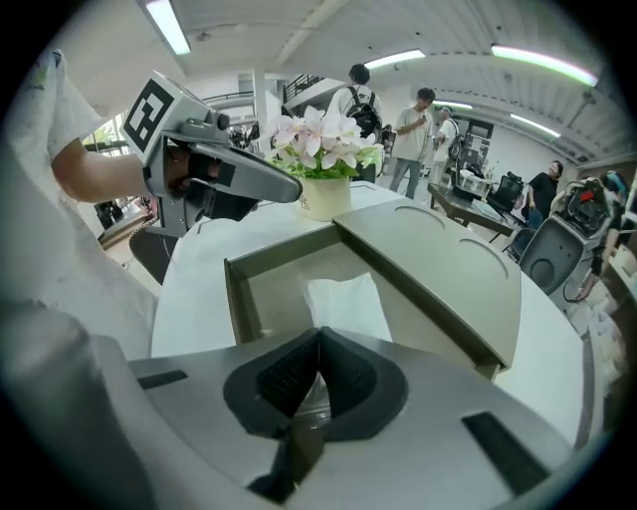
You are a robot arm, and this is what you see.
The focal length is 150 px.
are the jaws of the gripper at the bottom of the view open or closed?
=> they look nearly closed, with the tips together around something white.
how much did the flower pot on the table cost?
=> can't tell from a photo
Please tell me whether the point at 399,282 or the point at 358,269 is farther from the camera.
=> The point at 358,269
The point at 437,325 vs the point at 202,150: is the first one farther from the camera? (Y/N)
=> Y
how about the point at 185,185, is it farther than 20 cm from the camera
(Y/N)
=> N
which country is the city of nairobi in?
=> nairobi is in kenya.
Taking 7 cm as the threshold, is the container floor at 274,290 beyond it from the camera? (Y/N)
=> Y
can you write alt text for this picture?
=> fisheye view from a gripper over a white table with an open shallow box and pink flowers, with people standing in the room behind.
